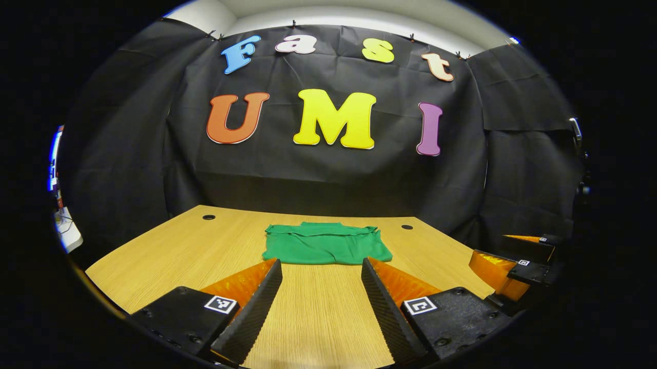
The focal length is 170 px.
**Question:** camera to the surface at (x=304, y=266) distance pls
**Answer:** 34.7 centimeters

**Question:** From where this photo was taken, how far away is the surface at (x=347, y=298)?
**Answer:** 24.2 centimeters

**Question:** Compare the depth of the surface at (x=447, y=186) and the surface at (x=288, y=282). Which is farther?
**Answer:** the surface at (x=447, y=186)

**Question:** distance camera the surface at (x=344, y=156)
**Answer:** 65.9 centimeters

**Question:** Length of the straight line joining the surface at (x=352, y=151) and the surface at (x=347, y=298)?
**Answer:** 58.6 centimeters

